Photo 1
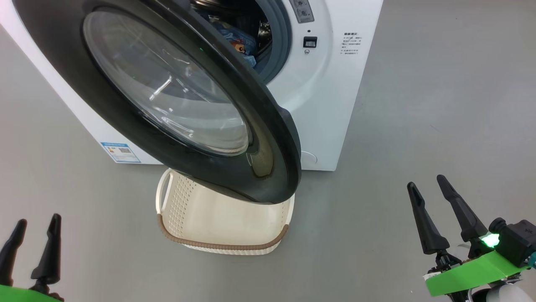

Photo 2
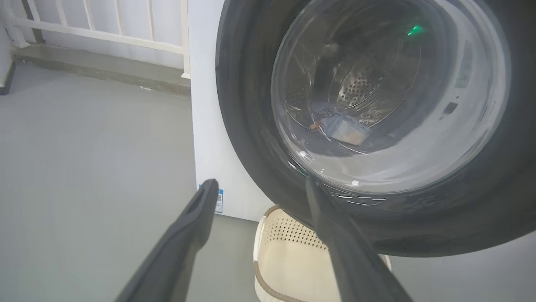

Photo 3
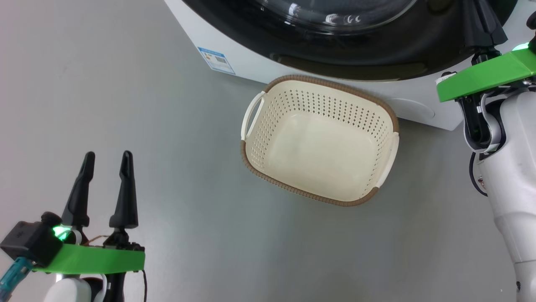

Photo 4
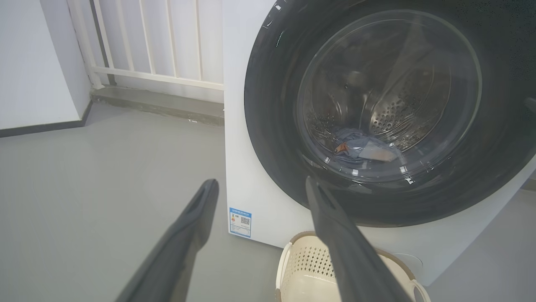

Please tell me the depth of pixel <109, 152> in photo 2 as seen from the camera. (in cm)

70.0

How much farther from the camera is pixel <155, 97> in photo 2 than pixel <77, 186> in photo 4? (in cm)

29.5

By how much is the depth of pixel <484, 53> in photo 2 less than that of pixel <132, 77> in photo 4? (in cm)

93.5

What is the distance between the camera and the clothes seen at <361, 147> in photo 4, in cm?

43.7

